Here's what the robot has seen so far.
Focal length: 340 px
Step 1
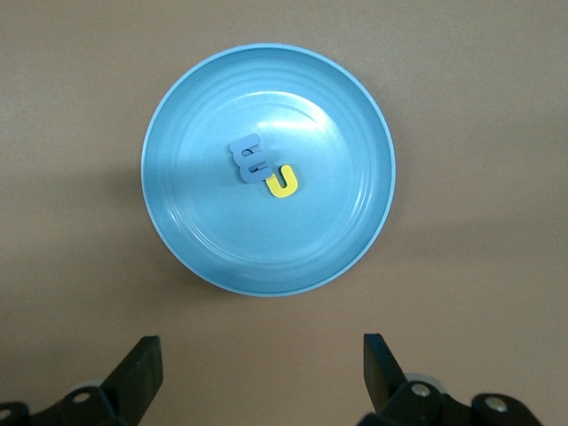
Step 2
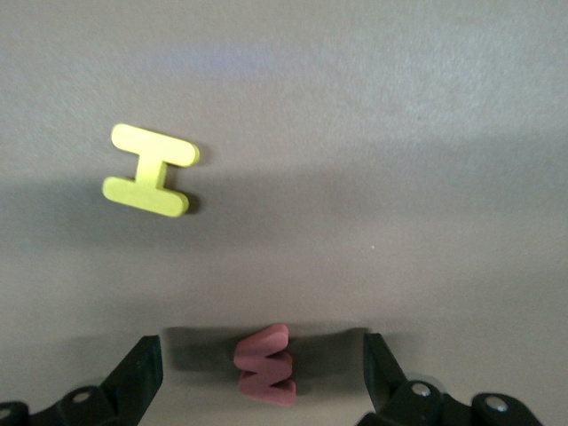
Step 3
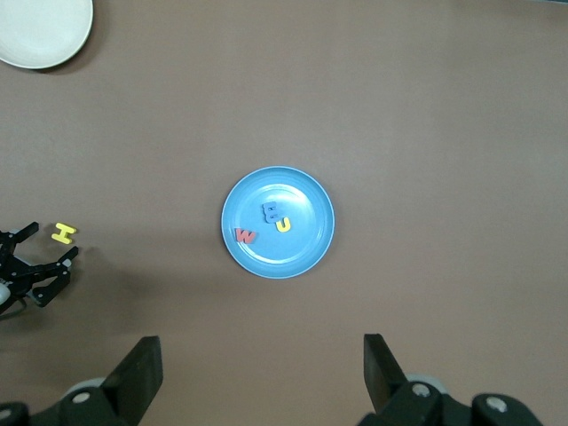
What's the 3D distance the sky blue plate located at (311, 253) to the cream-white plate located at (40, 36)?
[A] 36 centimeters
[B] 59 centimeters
[B] 59 centimeters
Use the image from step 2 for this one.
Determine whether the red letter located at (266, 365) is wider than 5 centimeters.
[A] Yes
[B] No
[B] No
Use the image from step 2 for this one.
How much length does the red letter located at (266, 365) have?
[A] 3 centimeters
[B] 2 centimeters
[A] 3 centimeters
